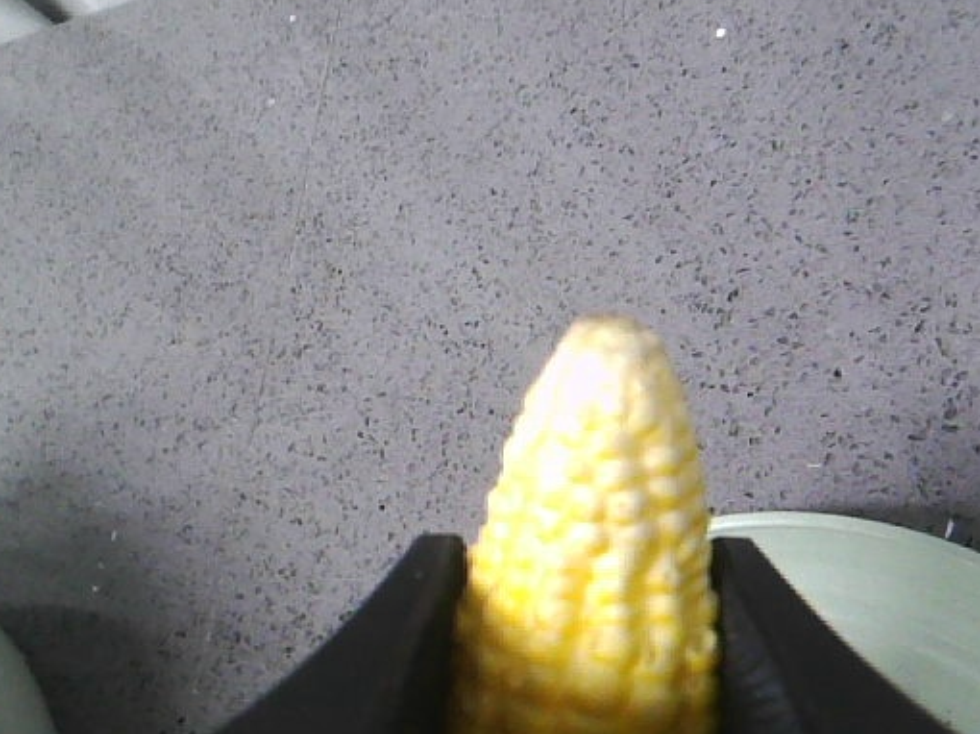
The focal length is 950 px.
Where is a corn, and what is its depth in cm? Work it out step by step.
Position in the image: (581, 717)
Endpoints: (467, 588), (710, 588)
Apparent size = 710 − 467 = 243 px
Physical size ≈ 2.4 cm
Distance = focal length × physical size ÷ apparent size = 950 × 2.4 ÷ 243 = 9.4 cm
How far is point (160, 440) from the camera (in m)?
0.338
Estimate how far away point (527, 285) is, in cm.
30.5
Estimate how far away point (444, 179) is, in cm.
34.0
